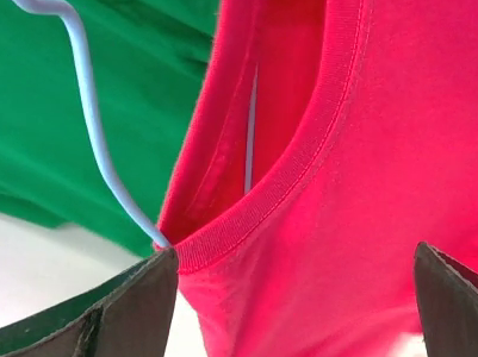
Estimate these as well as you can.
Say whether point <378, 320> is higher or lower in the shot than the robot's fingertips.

In the shot, point <378, 320> appears lower than the robot's fingertips.

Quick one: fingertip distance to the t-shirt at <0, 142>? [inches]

The distance separating the t-shirt at <0, 142> from the fingertips is 17.4 in.

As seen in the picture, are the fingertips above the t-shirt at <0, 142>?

No.

